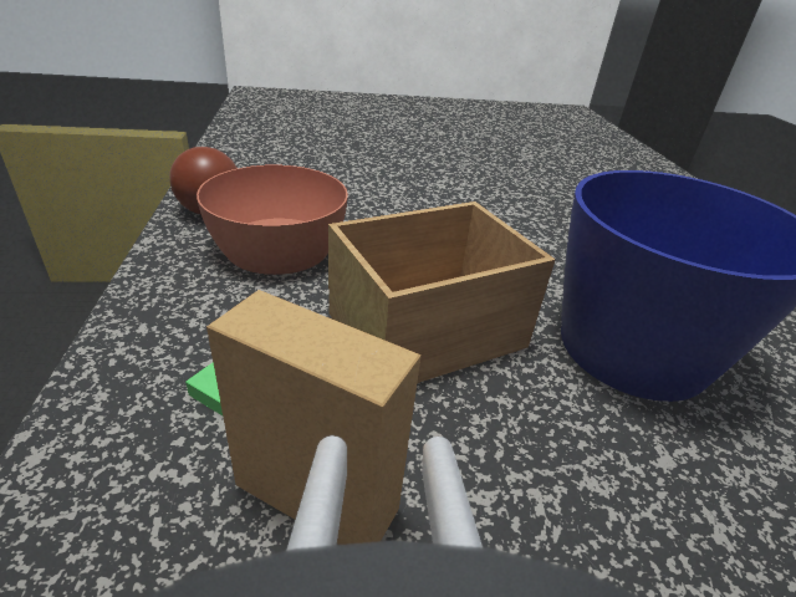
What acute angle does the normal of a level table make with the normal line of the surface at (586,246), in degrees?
82
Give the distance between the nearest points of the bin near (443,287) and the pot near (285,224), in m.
0.05
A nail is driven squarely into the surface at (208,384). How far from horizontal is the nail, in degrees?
89
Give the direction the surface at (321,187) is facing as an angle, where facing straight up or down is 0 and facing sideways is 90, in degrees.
81
